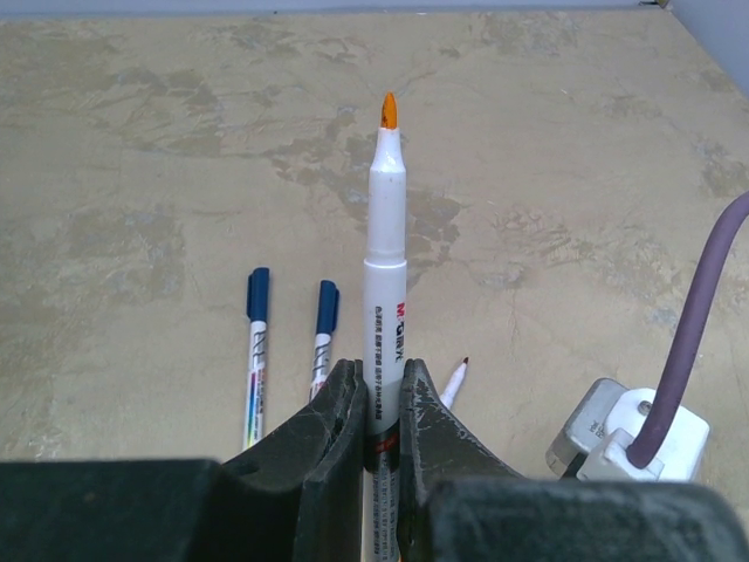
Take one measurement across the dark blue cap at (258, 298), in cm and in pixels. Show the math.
Actual span ≈ 3.8 cm
Opposite edges: (258, 268), (258, 320)
Apparent span = 320 - 268 = 52 px
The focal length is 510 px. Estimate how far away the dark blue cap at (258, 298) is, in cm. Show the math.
Depth = focal length × actual span / apparent span = 510 × 3.8 / 52 = 37.3 cm
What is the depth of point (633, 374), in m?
0.401
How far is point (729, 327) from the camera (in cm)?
45.2
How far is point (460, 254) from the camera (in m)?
0.417
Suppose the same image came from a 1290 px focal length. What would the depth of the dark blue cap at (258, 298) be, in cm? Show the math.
Depth = focal length × actual span / apparent span = 1290 × 3.8 / 52 = 94.3 cm
